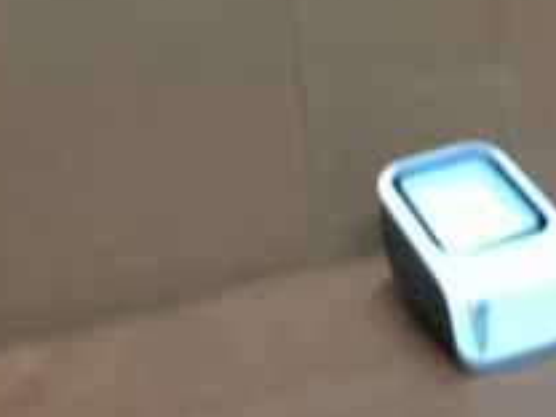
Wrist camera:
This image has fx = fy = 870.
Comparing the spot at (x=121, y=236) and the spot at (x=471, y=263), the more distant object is the spot at (x=121, y=236).
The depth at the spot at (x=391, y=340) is 57.7 cm.
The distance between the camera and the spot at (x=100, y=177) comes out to 61.7 cm.
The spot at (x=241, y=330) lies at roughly 61.2 cm from the camera.
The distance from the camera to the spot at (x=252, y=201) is 65.1 cm.
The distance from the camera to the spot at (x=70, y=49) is 57.8 cm.
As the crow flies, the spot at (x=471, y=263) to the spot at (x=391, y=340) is 8.3 cm.
